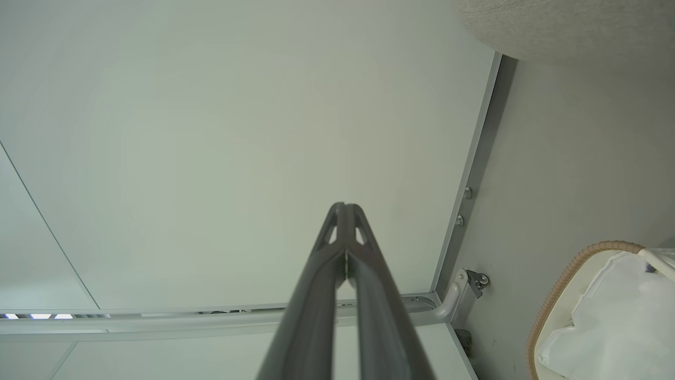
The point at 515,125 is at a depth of 63 cm.
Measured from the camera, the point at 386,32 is 55 cm away.
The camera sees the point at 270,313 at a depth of 83 cm.
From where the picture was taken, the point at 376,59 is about 57 cm away.
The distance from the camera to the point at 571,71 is 47 cm.
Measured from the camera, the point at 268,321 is 81 cm away.
